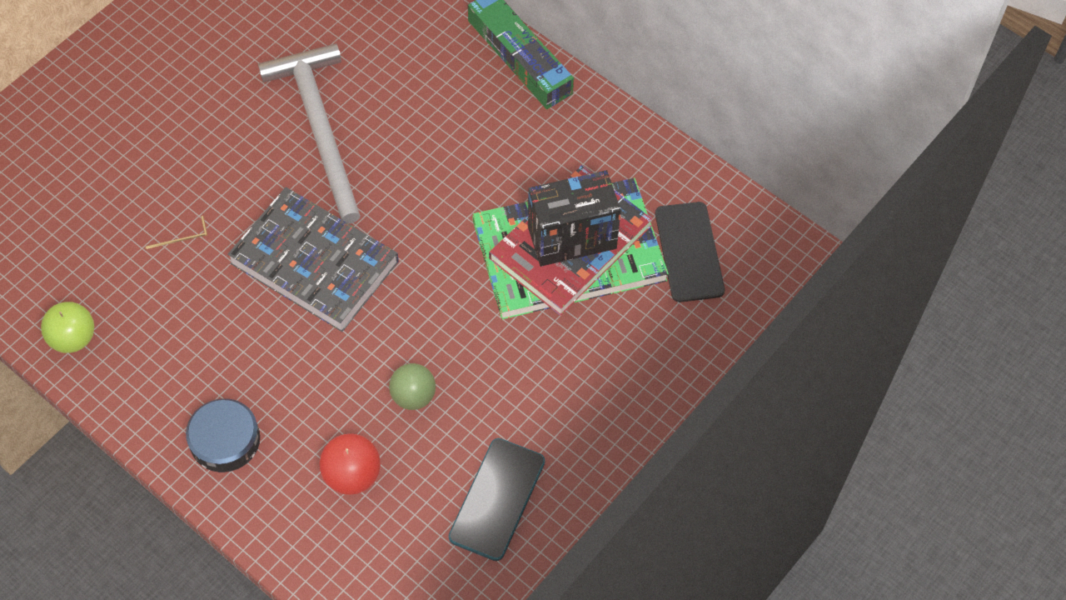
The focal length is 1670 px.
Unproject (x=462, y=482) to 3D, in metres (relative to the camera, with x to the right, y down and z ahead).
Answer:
(-0.084, 0.219, 1.998)

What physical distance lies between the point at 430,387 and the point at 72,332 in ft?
1.457

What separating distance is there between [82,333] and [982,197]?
6.053 feet

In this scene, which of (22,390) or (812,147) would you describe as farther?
(22,390)

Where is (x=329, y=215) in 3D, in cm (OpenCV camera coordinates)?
(-26.2, -10.9, 214.6)

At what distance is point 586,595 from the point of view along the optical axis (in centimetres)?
146.8

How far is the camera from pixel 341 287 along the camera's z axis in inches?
82.49

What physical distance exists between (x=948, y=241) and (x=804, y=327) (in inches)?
19.44

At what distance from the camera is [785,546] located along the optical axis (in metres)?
2.549

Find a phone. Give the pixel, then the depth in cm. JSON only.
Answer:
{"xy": [689, 252], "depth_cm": 214.5}

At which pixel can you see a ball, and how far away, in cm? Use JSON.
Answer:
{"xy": [412, 387], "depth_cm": 199.9}

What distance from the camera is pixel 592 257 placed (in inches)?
82.87

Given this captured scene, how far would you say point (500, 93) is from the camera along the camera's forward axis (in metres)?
2.270

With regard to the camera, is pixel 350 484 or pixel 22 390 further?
pixel 22 390

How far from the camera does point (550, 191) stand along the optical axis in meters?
2.039

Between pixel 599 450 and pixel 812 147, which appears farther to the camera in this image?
pixel 812 147

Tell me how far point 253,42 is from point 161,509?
3.128 feet

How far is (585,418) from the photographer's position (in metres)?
2.040

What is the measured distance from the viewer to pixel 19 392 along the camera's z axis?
2.764 meters
